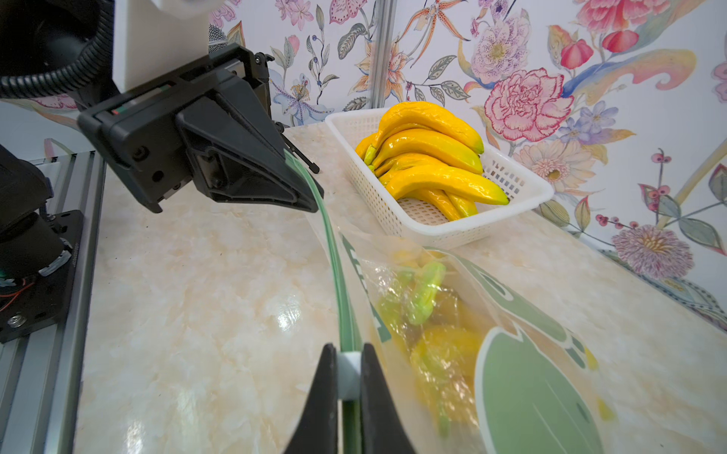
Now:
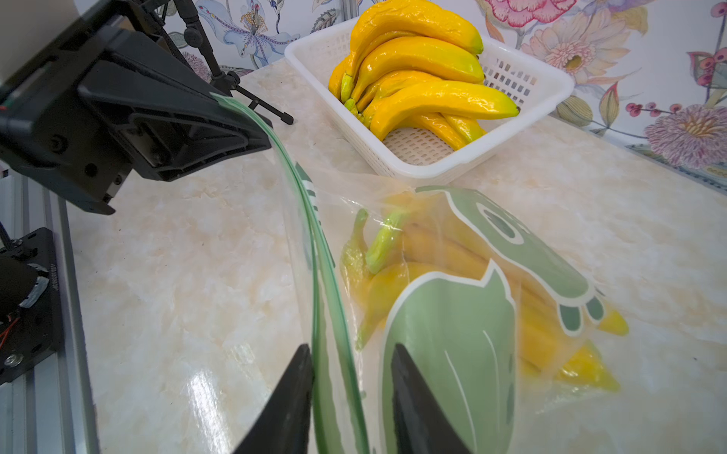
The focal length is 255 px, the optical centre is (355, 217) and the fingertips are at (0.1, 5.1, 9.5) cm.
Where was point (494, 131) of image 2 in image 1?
[487, 212]
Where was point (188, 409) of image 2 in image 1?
[175, 404]
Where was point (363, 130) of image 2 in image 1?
[383, 190]
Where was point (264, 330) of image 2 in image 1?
[264, 342]
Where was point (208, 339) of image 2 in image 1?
[208, 340]
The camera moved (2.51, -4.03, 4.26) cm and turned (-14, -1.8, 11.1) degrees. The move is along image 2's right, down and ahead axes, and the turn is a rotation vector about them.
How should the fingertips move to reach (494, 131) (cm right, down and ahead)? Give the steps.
Same point in image 1: (487, 212)
Lens distortion: small, but non-square pixels can throw off triangulation
Depth by eye ≈ 26.8 cm
Right of the camera ≈ 14.7 cm
Down from the camera ≈ -8.4 cm
From the fingertips = (right, down, depth) − fingertips = (14.7, -8.4, 26.8) − (0.1, 5.1, 9.5) = (14.6, -13.5, 17.3) cm
Between the fingers? no
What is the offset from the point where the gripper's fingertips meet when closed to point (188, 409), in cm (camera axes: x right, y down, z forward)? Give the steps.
Same point in image 1: (175, 404)
Lens distortion: small
Corrected for the turn = (175, 404) rotated by (14, 1.8, -11.1) degrees = (238, 343)
Shift in y = 343 − 409 = -66 px
Pixels from centre = 343 − 217 = 126 px
Depth = (focal length × move down − pixels from centre × move ahead) / shift = (255 × (-4.03) − 126 × 4.26) / (-66) = (-1027.65 − 536.76) / (-66) = -1564.41 / (-66) = 23.7 cm
Right of the camera ≈ -15.5 cm
Down from the camera ≈ 16.8 cm
From the fingertips = (right, down, depth) − fingertips = (-15.5, 16.8, 23.7) − (0.1, 5.1, 9.5) = (-15.6, 11.7, 14.2) cm
Between the fingers? no
